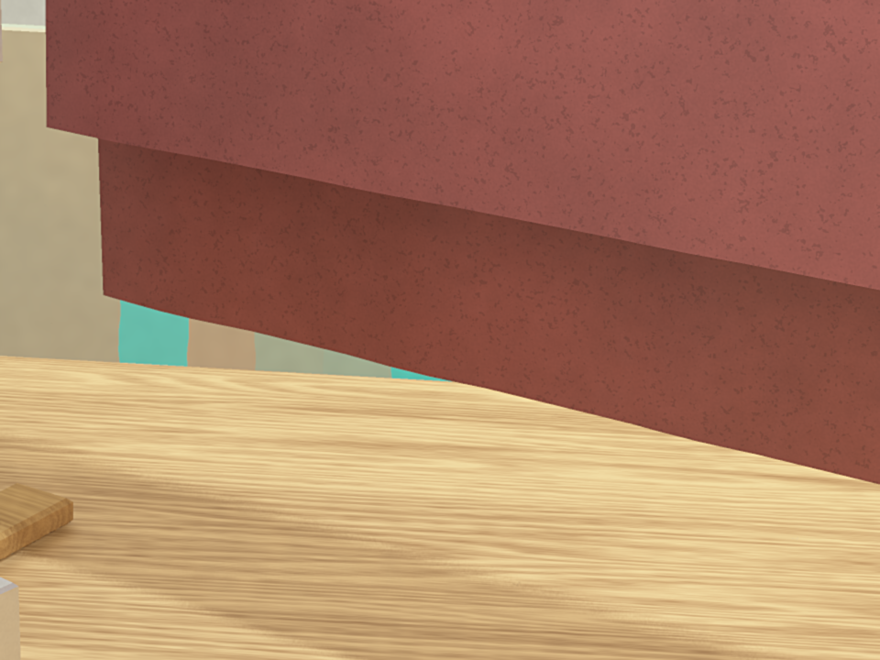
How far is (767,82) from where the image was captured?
0.470 m

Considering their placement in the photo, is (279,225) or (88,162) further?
(88,162)

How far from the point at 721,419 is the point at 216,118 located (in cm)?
17.5

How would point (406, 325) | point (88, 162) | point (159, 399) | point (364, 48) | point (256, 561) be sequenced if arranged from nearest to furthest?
point (364, 48) → point (406, 325) → point (256, 561) → point (159, 399) → point (88, 162)

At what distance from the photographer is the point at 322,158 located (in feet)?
1.778

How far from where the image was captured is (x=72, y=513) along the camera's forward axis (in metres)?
0.761

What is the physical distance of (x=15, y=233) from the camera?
1.152 meters

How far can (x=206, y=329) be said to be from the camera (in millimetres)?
1169

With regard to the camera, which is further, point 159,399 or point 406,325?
point 159,399

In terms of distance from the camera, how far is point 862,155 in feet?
1.520

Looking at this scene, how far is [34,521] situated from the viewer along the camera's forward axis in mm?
740

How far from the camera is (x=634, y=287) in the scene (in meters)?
0.532

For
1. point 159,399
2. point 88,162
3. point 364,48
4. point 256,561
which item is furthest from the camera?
point 88,162

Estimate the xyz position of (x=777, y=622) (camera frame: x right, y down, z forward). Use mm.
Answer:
(130, 113, 711)

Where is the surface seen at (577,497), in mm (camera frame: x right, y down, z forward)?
(61, 73, 812)

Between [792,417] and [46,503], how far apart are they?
351mm

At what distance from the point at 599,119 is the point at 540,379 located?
95mm

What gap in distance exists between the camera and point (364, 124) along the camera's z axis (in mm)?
531

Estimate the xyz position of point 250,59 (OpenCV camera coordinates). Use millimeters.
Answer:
(-56, -80, 546)

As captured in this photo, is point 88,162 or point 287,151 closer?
point 287,151

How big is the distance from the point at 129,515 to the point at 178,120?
0.257 meters

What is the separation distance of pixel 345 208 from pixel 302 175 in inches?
1.19

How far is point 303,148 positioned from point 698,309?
4.92 inches
